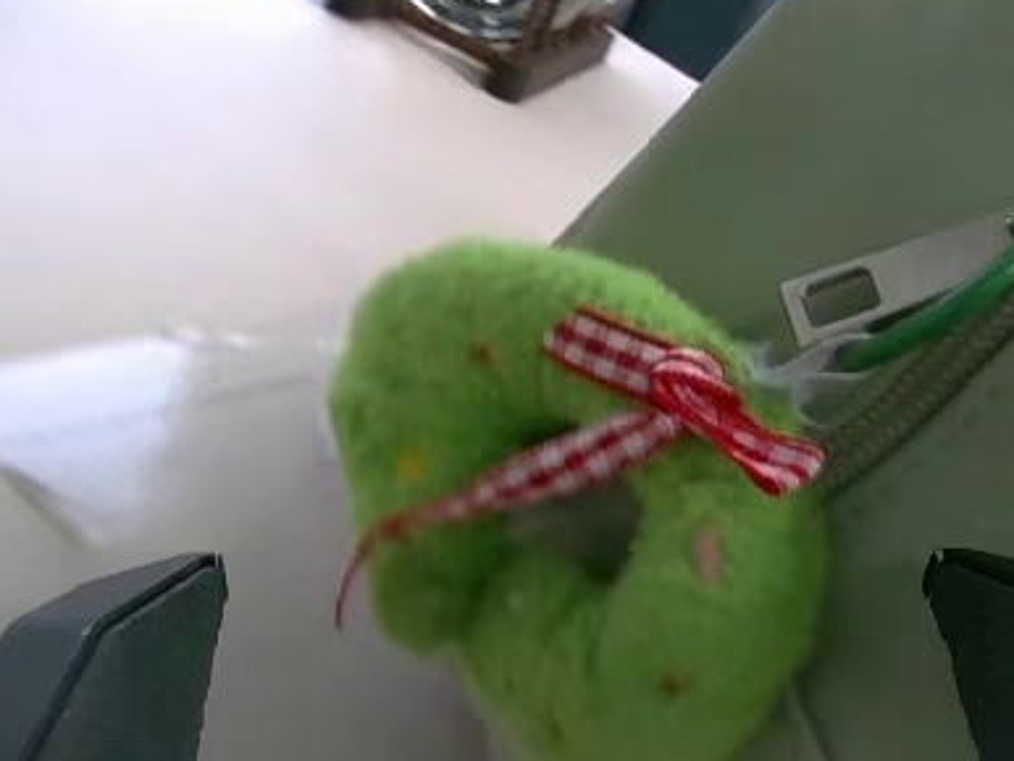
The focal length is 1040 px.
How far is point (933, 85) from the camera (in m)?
0.124
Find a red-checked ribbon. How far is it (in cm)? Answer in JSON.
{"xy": [686, 392], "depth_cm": 10.6}
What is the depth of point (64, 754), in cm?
6.7
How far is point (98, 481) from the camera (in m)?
0.215
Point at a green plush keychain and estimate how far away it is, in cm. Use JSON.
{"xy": [513, 376], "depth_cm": 11.7}
